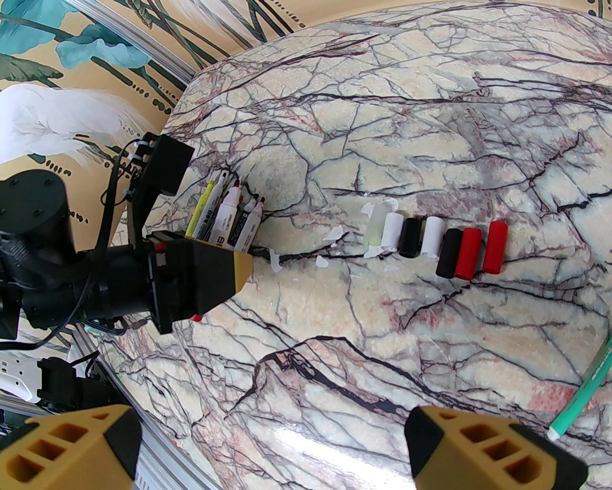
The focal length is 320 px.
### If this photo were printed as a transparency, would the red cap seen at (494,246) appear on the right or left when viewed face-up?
right

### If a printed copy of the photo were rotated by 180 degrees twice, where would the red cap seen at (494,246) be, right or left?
right

